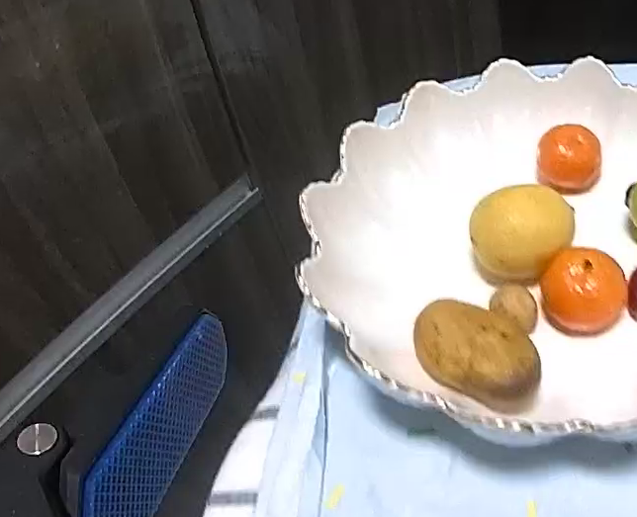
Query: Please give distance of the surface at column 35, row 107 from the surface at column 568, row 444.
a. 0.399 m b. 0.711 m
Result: a. 0.399 m
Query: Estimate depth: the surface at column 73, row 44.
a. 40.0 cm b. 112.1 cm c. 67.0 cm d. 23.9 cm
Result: a. 40.0 cm
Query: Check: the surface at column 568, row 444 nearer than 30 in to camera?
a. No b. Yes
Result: b. Yes
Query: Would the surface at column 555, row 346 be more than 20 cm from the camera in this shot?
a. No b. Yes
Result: b. Yes
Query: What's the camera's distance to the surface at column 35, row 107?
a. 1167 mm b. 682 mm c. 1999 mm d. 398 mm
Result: d. 398 mm
